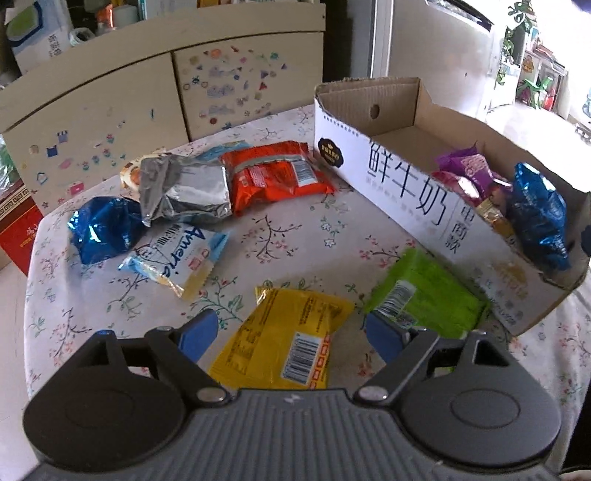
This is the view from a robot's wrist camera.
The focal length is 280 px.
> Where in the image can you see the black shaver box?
I can't find the black shaver box in this picture.
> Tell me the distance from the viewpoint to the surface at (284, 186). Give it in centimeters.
~24.7 cm
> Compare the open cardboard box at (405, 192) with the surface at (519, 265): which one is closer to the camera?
The surface at (519, 265)
